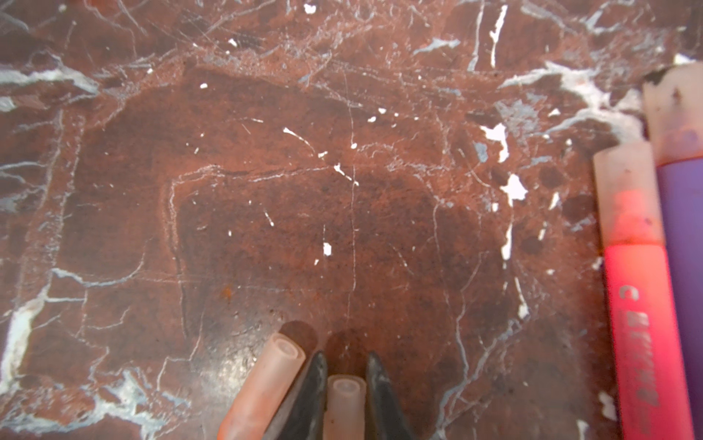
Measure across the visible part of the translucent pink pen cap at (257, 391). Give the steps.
Actual size ≈ 1.5 cm
Opposite edges: (243, 383), (280, 404)
Apparent size = √((280 − 243)² + (404 − 383)²) = 43 px
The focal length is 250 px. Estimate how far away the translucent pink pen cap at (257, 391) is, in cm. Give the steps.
Depth = focal length × actual size ÷ apparent size = 250 × 1.5 ÷ 43 = 8.7 cm
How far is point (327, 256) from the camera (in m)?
0.11
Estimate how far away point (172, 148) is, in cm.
11.9
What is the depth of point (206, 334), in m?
0.10
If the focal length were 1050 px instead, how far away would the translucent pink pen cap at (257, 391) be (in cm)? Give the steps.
Depth = focal length × actual size ÷ apparent size = 1050 × 1.5 ÷ 43 = 36.6 cm
